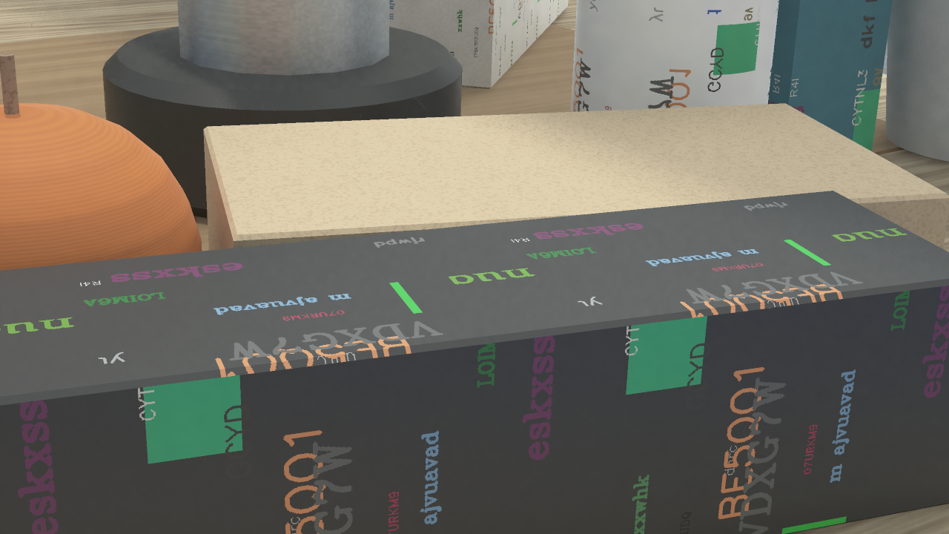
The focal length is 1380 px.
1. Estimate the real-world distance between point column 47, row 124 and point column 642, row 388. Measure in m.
0.111 metres
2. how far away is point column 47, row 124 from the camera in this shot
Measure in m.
0.235 metres
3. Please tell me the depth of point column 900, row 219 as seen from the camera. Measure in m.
0.267 metres
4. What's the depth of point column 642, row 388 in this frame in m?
0.204 metres
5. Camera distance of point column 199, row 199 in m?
0.351 metres
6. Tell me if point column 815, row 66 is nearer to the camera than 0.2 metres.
No
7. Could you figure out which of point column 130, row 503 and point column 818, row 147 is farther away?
Point column 818, row 147
